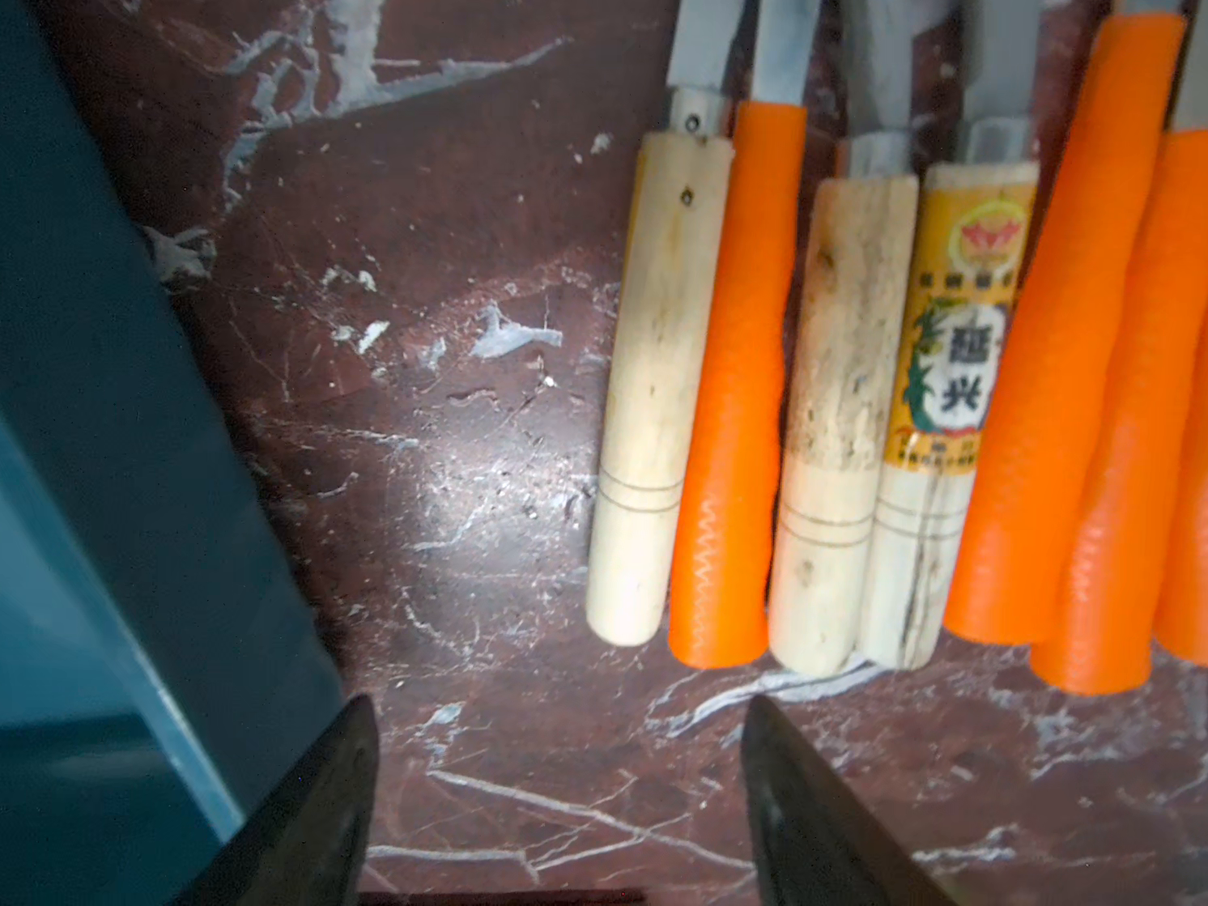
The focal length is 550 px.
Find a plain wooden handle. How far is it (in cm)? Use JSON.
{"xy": [686, 165], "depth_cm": 11.7}
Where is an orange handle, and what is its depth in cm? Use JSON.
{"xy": [718, 634], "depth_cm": 16.3}
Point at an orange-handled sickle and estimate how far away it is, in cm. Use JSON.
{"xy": [1042, 422], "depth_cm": 13.5}
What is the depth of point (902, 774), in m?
0.208
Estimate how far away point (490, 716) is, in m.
0.207
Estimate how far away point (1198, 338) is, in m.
0.131
